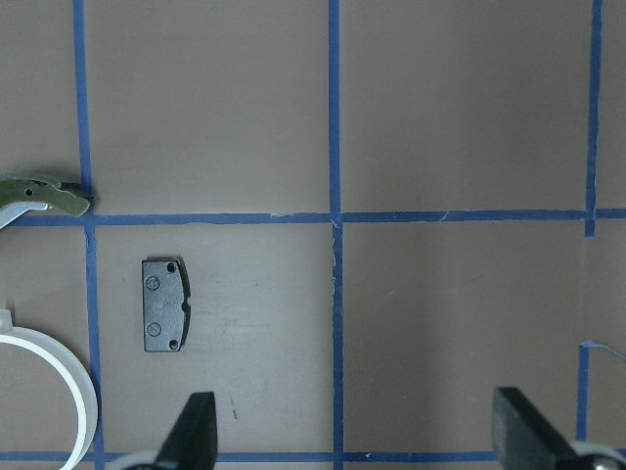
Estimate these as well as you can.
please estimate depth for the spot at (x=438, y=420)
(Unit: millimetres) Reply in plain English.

The z-distance from the camera to the spot at (x=438, y=420) is 449 millimetres.

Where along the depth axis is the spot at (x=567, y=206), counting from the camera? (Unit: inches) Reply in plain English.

The range from the camera to the spot at (x=567, y=206) is 17.0 inches.

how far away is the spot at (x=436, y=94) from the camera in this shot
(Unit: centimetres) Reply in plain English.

Seen from the camera, the spot at (x=436, y=94) lies at a depth of 42.5 centimetres.

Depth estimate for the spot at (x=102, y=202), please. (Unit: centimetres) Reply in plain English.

The camera is separated from the spot at (x=102, y=202) by 43.7 centimetres.

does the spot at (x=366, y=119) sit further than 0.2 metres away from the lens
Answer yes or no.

Yes

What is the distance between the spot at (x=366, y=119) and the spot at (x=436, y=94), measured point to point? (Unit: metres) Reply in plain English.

The straight-line distance between the spot at (x=366, y=119) and the spot at (x=436, y=94) is 0.070 metres.

